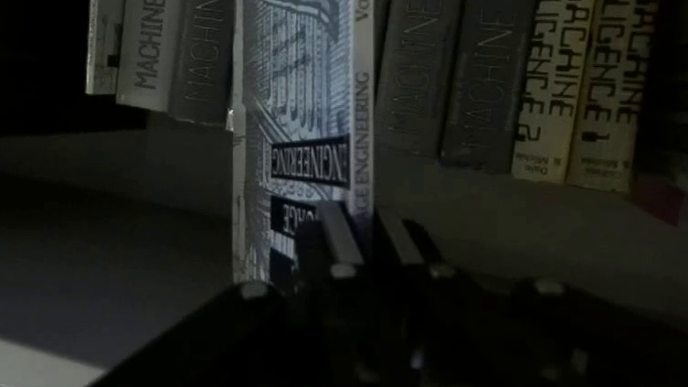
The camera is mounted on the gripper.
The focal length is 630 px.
[request] Find how much deeper point <155, 132> is than point <183, 84> in this image.
A) 36.5 cm B) 17.3 cm C) 162.6 cm D) 77.0 cm
[reply] B
[request] Find the distance between point <591, 67> and point <506, 120>.
A) 9.2 cm B) 17.0 cm C) 5.0 cm D) 2.7 cm
[reply] C
[request] From the camera's point of view, is point <506, 120> or point <54, 139> farther away?
A) point <54, 139> B) point <506, 120>
[reply] A
